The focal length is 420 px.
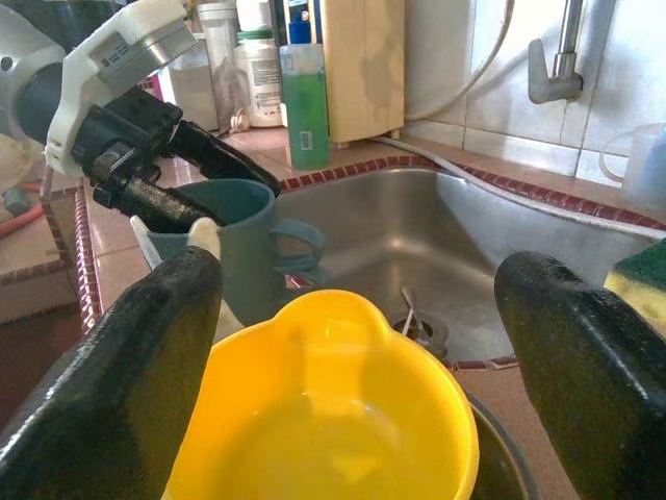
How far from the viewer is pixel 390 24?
64.8 cm

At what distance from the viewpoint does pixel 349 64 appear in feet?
2.07

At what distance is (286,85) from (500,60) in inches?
11.67

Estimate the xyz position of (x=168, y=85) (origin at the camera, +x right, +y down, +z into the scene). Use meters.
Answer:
(-0.341, -0.325, 0.854)

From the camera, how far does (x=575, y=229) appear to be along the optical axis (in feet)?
1.47

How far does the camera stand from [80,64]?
20.3 cm

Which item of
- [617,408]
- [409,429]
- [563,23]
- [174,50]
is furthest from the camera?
[563,23]

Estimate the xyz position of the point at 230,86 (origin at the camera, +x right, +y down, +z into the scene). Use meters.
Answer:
(-0.229, -0.349, 0.924)

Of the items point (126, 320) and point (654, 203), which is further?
point (654, 203)

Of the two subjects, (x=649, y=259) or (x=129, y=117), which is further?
(x=649, y=259)

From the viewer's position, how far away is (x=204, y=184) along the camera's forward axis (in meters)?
0.26

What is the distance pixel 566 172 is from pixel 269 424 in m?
0.51

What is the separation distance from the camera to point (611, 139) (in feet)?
1.57

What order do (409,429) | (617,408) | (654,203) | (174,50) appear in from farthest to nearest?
(654,203) → (174,50) → (409,429) → (617,408)

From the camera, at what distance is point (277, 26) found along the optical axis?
75.5cm

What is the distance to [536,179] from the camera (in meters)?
0.53

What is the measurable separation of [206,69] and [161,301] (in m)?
0.94

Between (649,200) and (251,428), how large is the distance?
0.43m

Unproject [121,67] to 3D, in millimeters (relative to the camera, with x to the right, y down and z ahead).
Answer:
(-106, -88, 208)

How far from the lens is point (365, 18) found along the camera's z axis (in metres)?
0.62

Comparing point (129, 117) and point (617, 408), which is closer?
point (617, 408)

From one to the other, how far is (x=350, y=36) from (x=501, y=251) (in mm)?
379
